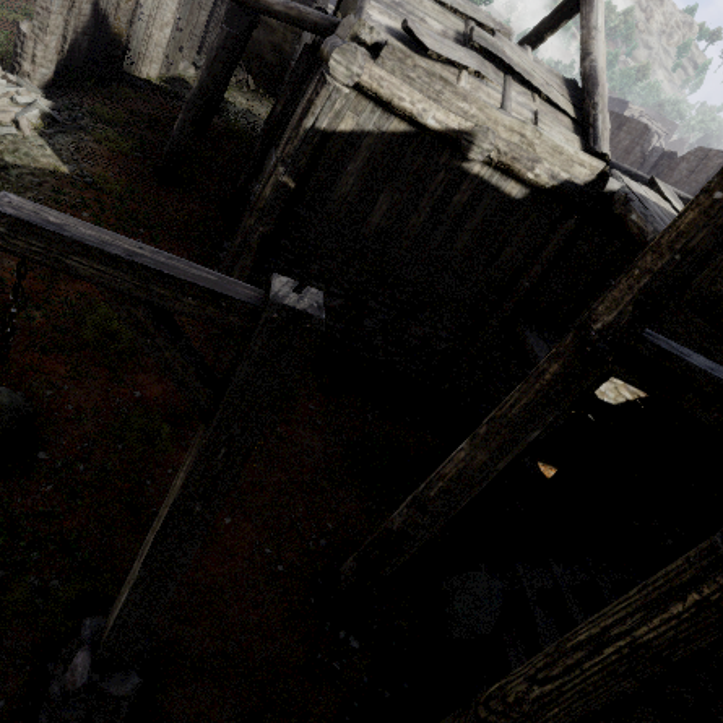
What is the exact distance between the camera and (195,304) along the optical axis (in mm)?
2394

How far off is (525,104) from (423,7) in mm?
2433

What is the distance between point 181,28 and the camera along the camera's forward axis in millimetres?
20382

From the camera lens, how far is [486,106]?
335 inches

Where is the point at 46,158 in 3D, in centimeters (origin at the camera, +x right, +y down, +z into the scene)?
(-697, -449, 1079)

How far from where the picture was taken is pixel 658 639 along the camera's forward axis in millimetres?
2816

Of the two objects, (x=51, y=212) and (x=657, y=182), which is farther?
(x=657, y=182)

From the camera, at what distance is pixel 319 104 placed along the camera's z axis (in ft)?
26.1

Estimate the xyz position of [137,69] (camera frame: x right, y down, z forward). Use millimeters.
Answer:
(-8707, -11325, 19061)

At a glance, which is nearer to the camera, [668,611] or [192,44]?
[668,611]

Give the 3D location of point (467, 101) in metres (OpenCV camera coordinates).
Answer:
(1.68, -4.23, 8.43)

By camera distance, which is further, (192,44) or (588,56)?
(192,44)

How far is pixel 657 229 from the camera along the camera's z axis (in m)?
7.91

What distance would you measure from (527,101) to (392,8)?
9.19 ft

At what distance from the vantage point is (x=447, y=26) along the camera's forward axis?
352 inches

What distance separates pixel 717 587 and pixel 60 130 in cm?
1460

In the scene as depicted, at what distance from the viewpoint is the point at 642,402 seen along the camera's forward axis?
39.8 feet

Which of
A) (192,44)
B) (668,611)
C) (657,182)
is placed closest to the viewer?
(668,611)

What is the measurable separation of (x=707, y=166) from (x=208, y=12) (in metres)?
31.9

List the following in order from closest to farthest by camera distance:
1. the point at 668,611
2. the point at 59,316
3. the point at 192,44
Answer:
the point at 668,611 < the point at 59,316 < the point at 192,44

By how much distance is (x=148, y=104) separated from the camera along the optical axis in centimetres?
1656

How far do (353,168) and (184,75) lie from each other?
60.6 feet

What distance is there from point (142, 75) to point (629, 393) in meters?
20.1
